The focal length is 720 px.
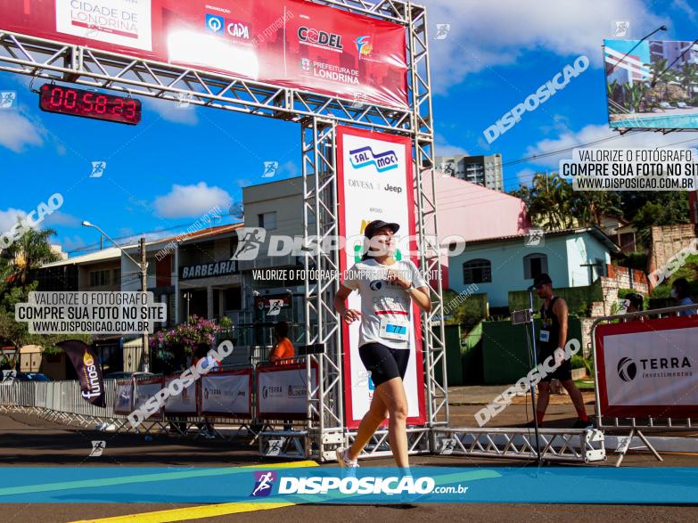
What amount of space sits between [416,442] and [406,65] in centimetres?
540

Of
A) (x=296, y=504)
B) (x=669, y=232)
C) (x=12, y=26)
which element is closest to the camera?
(x=296, y=504)

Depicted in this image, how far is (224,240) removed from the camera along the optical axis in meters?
46.8

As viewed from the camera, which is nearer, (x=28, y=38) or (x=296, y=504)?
(x=296, y=504)

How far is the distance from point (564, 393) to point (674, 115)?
63.6ft

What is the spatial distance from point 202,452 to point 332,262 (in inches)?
132

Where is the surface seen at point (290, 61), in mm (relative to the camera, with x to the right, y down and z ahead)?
(-797, -2718, 9769)

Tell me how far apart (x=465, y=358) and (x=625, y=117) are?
1354 centimetres

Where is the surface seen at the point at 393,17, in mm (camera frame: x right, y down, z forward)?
(661, -3620, 10664)

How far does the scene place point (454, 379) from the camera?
30288 mm

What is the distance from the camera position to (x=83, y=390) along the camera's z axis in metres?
16.0

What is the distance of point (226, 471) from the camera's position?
7.57 metres

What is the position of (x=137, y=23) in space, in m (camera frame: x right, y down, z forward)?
(-2.60, -2.93, 8.89)

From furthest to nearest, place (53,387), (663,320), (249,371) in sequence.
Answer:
(53,387) → (249,371) → (663,320)

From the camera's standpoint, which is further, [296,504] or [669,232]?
[669,232]

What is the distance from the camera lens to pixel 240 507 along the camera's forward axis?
5245 mm

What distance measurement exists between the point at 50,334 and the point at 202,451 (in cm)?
3839

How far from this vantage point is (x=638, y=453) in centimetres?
747

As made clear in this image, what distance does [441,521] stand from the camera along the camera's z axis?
4446 millimetres

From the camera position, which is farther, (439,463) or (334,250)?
(334,250)

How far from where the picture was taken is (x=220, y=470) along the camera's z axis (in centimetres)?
766

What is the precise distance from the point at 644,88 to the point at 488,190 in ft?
43.9

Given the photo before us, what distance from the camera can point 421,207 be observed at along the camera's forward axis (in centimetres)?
990
